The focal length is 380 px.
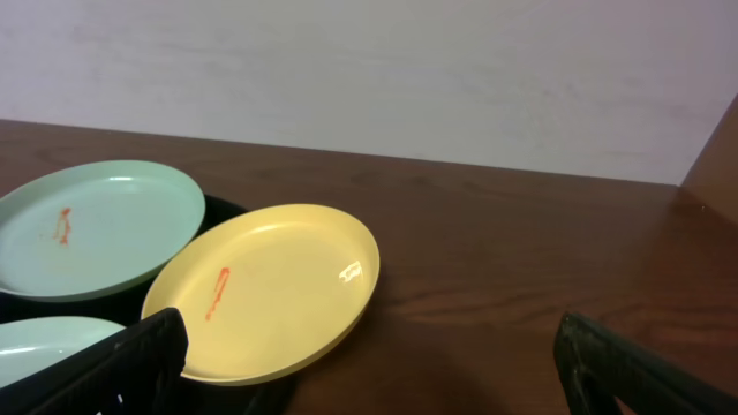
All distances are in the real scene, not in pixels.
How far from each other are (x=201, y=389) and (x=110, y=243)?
17.9 cm

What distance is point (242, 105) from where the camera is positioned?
22.29 inches

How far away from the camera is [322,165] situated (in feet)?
1.839

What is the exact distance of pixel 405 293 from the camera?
348 millimetres

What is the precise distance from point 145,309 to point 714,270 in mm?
581

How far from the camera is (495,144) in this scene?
1.943ft

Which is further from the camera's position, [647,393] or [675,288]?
[675,288]

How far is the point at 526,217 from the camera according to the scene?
1.597 feet

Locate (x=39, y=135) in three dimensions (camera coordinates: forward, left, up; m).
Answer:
(0.558, 0.491, 0.106)

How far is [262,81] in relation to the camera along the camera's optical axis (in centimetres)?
54.7

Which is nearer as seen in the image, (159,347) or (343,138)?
(159,347)

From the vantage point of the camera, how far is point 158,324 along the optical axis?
8.5 centimetres

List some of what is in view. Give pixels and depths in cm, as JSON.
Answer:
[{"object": "yellow plate", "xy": [271, 288], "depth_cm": 31.8}, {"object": "white wall", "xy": [381, 69], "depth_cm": 53.6}, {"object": "back blue plate", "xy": [92, 228], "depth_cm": 35.3}]

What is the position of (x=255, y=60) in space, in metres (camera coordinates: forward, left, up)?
(0.531, 0.157, 0.207)

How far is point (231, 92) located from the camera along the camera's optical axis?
557 mm

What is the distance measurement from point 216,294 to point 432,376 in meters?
0.187

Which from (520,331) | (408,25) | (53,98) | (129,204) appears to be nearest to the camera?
(520,331)

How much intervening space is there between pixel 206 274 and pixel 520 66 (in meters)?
0.487
